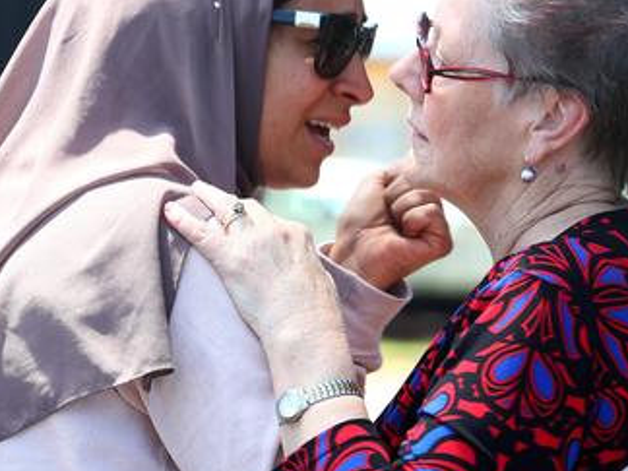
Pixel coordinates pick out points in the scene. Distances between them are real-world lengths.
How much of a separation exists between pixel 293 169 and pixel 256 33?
0.37 m

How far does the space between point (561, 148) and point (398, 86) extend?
34cm

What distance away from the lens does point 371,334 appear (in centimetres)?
521

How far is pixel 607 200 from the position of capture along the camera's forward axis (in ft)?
15.0

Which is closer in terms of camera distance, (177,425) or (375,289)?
(177,425)

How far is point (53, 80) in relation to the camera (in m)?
4.74

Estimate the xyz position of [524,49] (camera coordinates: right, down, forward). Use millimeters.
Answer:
(224, -198, 4447)

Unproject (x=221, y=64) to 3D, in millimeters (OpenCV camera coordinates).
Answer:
(-105, -195, 4774)

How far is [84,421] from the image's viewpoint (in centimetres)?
442

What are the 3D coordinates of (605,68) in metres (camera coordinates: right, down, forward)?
(0.31, -0.18, 4.41)

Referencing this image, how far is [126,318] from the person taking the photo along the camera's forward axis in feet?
14.3

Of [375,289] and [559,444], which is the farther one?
[375,289]

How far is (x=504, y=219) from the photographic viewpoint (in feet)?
15.2

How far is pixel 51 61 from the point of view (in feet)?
15.6

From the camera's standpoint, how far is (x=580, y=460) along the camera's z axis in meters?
4.30

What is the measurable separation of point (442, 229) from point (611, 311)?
1199mm

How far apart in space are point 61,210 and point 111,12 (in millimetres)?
272

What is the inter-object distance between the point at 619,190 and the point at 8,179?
69cm

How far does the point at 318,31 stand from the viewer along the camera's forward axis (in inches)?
200

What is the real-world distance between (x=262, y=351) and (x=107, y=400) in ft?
0.62

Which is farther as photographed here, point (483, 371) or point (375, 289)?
point (375, 289)
